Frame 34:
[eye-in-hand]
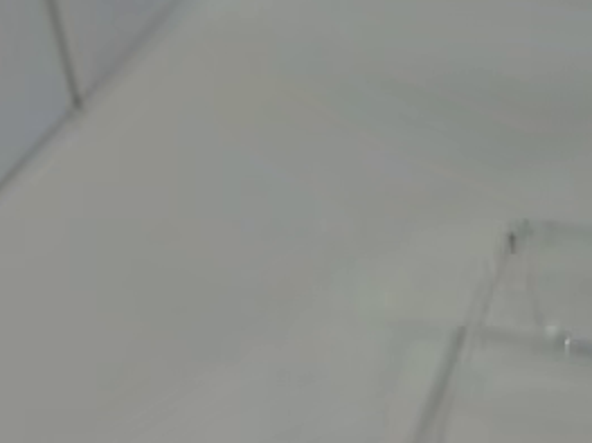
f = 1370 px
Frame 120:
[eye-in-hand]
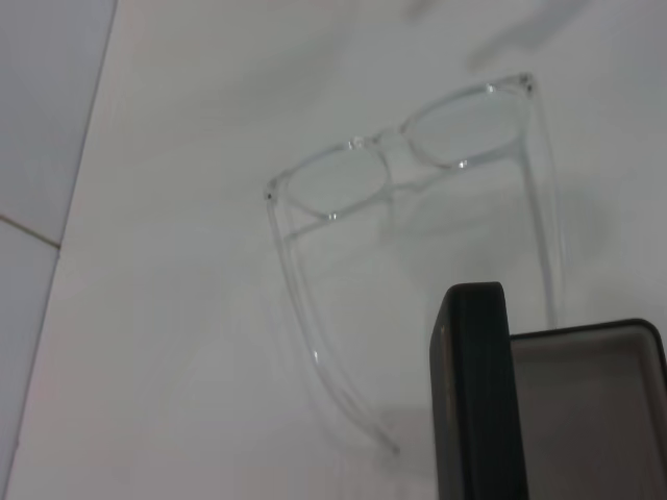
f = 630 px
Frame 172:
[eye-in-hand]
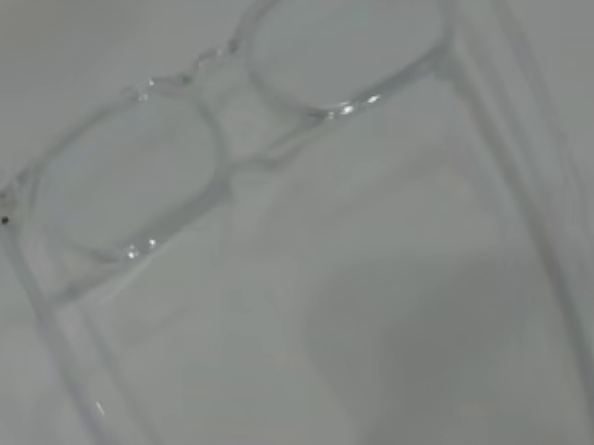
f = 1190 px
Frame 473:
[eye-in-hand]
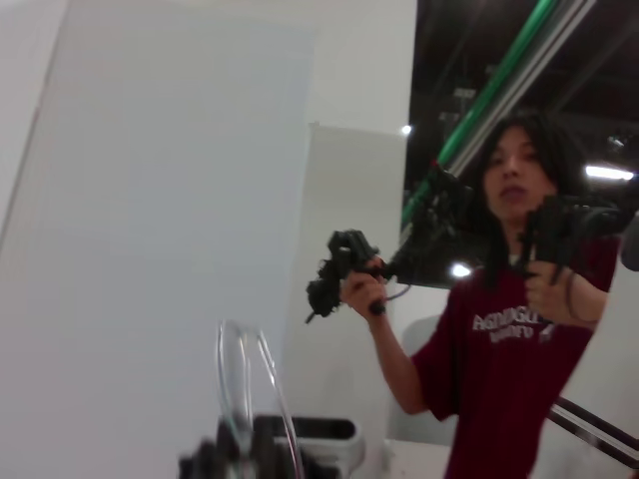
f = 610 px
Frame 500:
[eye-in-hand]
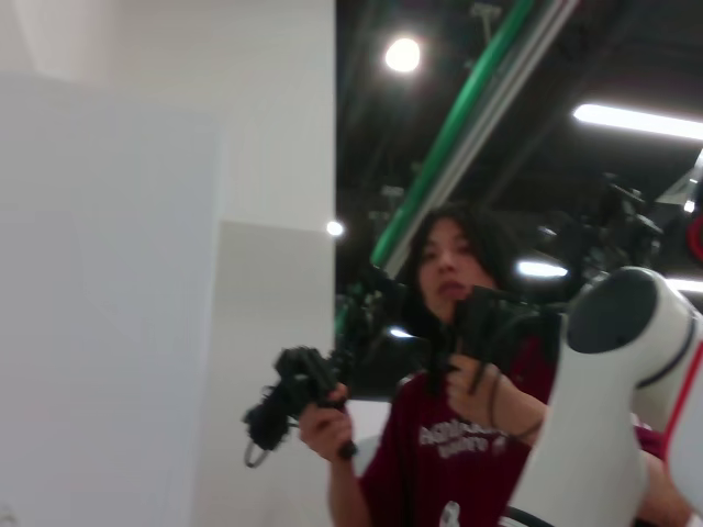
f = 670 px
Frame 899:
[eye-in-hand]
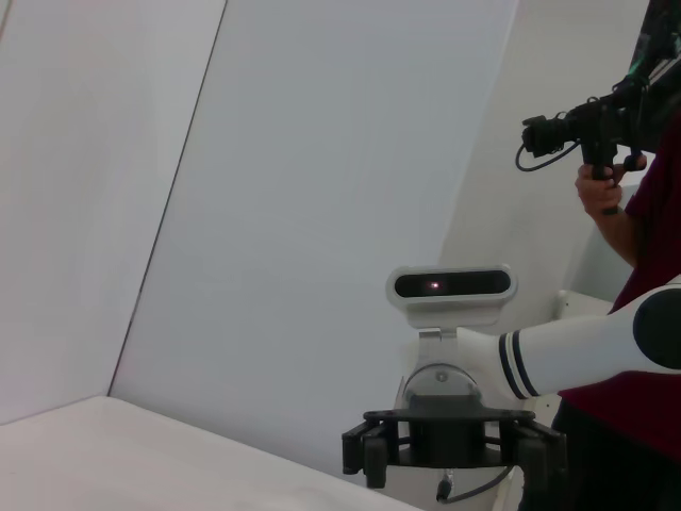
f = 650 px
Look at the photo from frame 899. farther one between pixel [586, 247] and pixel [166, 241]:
pixel [586, 247]
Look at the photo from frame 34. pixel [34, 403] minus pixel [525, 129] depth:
-9.5 cm
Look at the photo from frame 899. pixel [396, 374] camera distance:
89.6 cm
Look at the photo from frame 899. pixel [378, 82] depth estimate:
90.1 cm
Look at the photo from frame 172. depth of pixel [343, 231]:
33.2 cm
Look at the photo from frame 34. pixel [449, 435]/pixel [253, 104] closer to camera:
pixel [449, 435]
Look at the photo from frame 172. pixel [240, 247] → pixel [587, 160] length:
9.5 cm
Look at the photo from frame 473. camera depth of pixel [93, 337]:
79.2 cm
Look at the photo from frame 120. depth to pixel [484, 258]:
31.4 cm
